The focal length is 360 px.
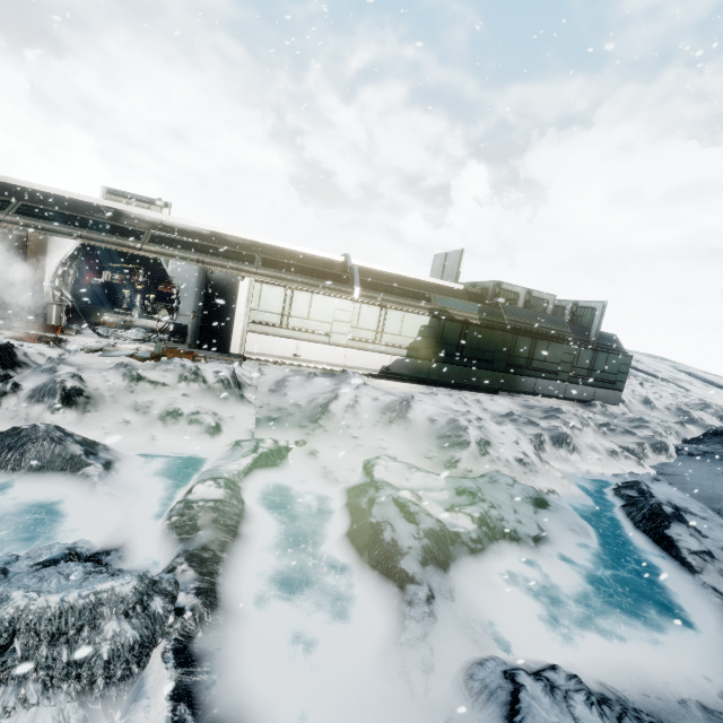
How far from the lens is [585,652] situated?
438 centimetres

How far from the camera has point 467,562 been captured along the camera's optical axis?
5414 mm

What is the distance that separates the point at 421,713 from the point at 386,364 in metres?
11.4

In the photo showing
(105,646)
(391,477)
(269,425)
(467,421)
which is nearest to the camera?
(105,646)

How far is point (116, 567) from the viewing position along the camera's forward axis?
4098mm

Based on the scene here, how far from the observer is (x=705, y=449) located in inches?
535

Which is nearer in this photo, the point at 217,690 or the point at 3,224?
the point at 217,690

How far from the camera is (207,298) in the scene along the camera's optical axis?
39.9ft

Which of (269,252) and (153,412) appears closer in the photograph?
(153,412)

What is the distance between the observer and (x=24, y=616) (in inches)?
117

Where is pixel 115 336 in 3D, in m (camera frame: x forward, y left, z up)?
(11.65, 7.92, 0.82)

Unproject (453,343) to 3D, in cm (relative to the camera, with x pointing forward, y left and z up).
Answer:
(1488, -379, 72)

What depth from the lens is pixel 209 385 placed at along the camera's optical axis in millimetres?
9281

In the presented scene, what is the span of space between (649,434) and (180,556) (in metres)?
16.4

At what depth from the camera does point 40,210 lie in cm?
1466

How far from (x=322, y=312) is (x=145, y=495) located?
28.4 ft

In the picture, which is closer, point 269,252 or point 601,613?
point 601,613

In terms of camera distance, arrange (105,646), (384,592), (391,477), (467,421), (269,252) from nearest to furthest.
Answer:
(105,646), (384,592), (391,477), (467,421), (269,252)

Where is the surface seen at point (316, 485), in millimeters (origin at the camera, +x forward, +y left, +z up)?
(7031, 868, -2406)

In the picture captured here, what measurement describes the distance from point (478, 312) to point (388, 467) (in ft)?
33.1

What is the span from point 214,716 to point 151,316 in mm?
19008

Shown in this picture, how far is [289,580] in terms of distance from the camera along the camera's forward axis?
15.7 ft

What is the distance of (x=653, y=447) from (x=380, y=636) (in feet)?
44.4
